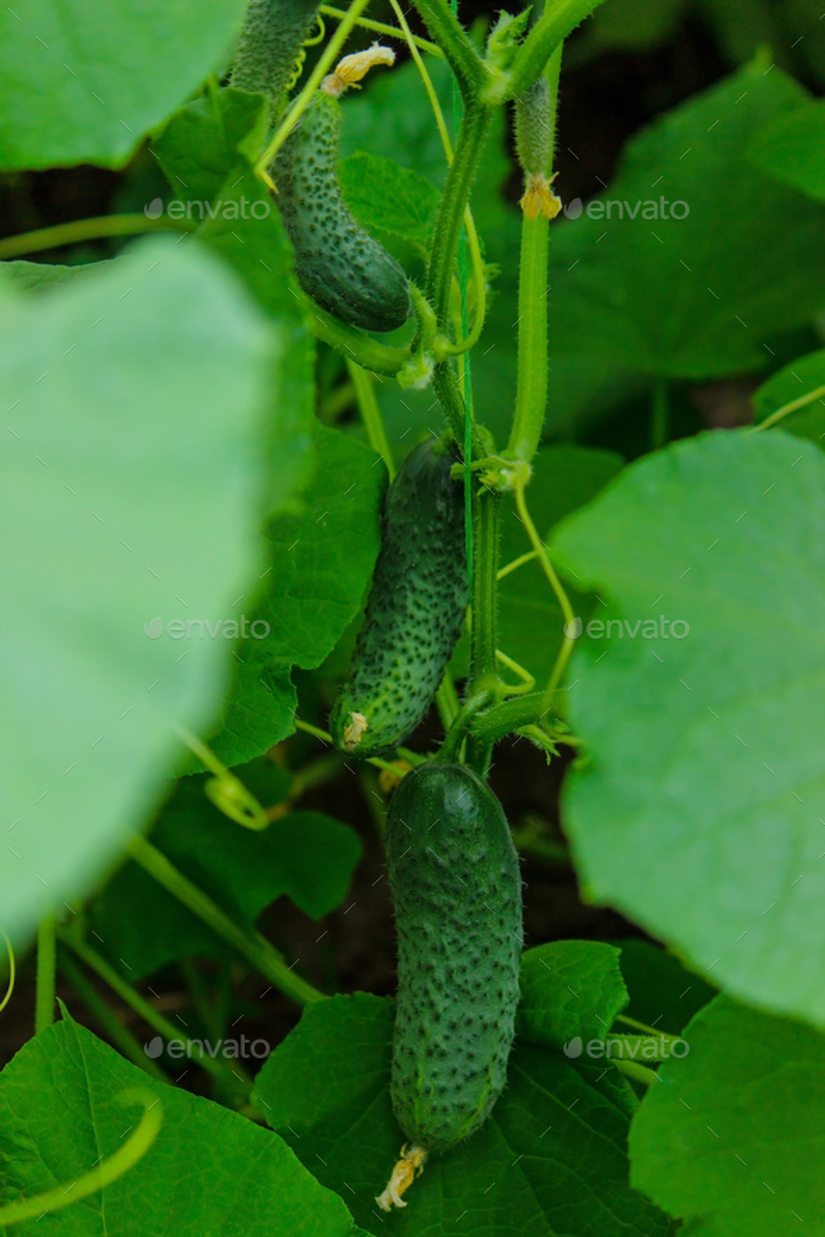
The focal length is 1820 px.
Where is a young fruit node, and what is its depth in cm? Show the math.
Location: (536, 151)
Opposite edges: (534, 83), (539, 215)
Span in the image = √((539 - 534)² + (215 - 83)²) = 132 px
Actual span ≈ 3.5 cm
Depth = focal length × actual span / span in the image = 1820 × 3.5 / 132 = 48.3 cm
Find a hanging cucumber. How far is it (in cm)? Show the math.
Location: (449, 960)
Opposite edges: (403, 1204), (457, 768)
Span in the image = √((457 - 403)² + (1204 - 768)²) = 439 px
Actual span ≈ 11.5 cm
Depth = focal length × actual span / span in the image = 1820 × 11.5 / 439 = 47.7 cm
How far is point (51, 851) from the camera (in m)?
0.303
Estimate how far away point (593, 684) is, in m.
0.361
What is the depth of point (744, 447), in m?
0.385
